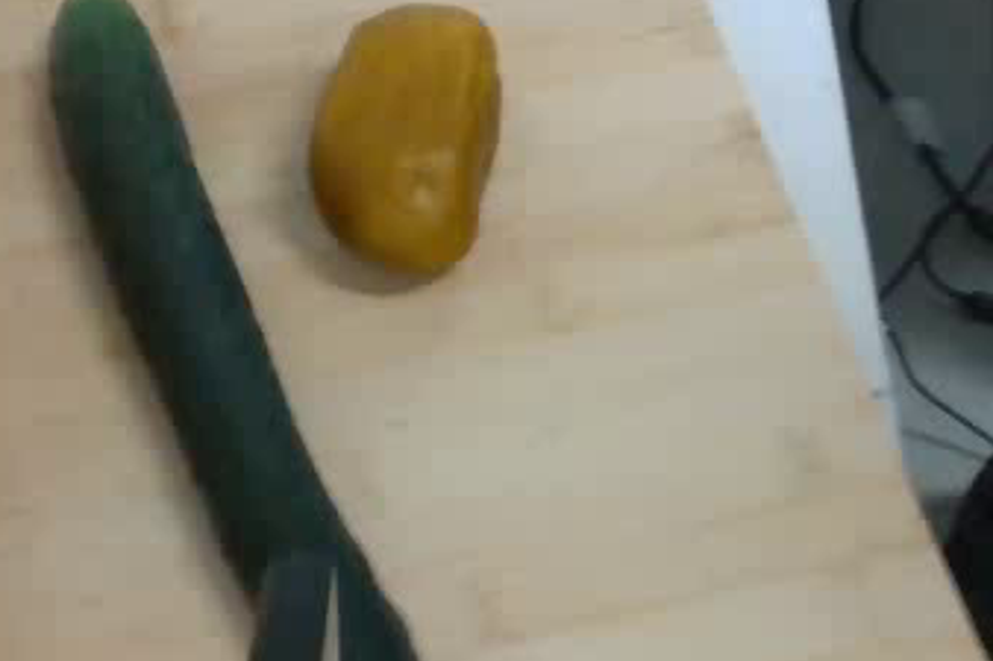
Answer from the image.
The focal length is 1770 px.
gripper aperture needed for the potato? Report lengths in cm.
6 centimeters
The potato at pixel x=406, y=136 is how far from the cucumber at pixel x=195, y=330? Report lengths in cm.
9 centimeters
